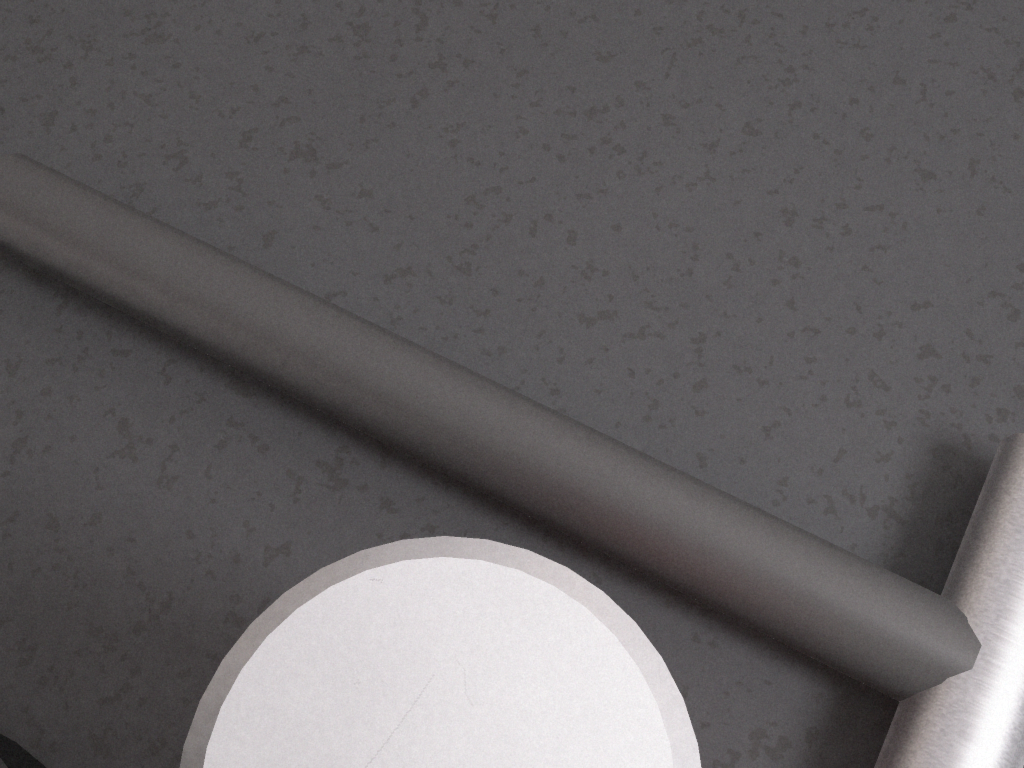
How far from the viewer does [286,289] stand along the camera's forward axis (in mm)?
284

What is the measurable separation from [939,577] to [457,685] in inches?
6.61

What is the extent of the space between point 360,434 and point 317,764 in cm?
15.3

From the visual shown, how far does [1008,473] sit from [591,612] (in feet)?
0.502

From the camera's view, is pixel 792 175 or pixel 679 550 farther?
pixel 792 175

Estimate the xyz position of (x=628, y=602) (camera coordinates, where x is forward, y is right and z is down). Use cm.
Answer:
(27.7, 2.7, 5.1)

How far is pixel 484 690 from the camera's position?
15.0 centimetres

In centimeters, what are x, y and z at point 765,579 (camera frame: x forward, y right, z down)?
(25.4, 5.4, 4.2)

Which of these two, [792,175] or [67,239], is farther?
[792,175]

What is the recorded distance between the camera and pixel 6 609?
27.7cm

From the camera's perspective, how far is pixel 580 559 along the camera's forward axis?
0.923 feet

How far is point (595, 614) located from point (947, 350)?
0.183 metres

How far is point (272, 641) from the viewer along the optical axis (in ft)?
0.499

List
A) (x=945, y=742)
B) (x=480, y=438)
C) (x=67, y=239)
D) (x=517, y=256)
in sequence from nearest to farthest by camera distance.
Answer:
1. (x=945, y=742)
2. (x=480, y=438)
3. (x=67, y=239)
4. (x=517, y=256)

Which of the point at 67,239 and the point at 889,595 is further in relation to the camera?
the point at 67,239

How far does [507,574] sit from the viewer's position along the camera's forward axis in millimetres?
155

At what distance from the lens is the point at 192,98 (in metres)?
0.335

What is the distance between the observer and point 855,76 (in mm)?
337

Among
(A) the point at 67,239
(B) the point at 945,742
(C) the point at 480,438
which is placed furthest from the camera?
(A) the point at 67,239

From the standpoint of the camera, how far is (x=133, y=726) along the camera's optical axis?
266 mm

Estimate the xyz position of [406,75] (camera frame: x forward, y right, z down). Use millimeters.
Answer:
(338, -30, -87)

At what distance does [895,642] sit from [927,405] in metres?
0.072

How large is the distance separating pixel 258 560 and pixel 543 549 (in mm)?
67
